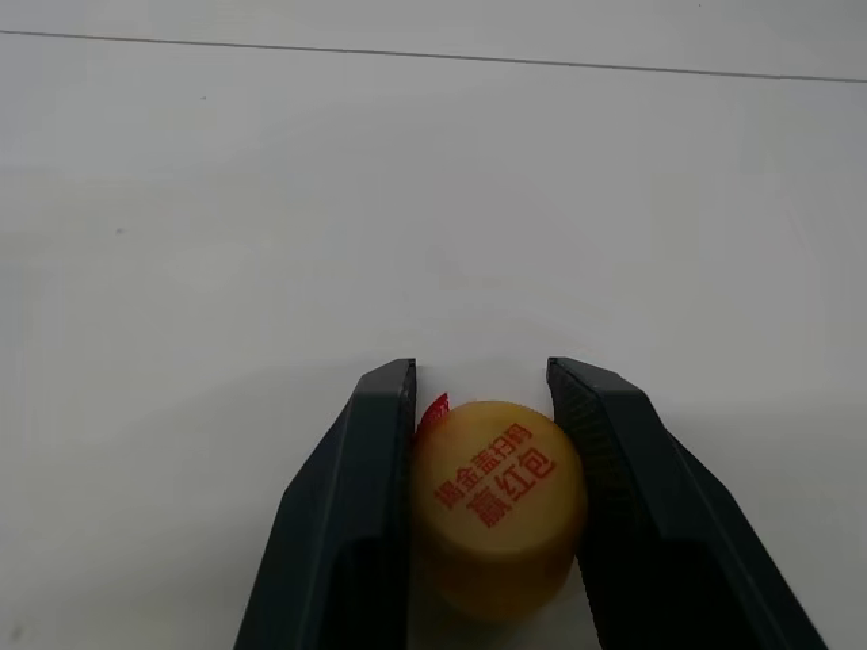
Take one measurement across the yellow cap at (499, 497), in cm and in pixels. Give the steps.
Real size ≈ 3.2 cm
Edges: (499, 402), (499, 619)
Apparent size = 619 - 402 = 217 px
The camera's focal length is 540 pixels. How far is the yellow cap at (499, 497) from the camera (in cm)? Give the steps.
Distance from the camera = focal length · real size / apparent size = 540 · 3.2 / 217 = 8.0 cm
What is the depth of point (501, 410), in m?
0.08
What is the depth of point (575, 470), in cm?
7.8
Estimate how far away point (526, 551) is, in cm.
7.5
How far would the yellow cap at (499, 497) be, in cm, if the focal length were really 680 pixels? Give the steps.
Distance from the camera = focal length · real size / apparent size = 680 · 3.2 / 217 = 10.0 cm
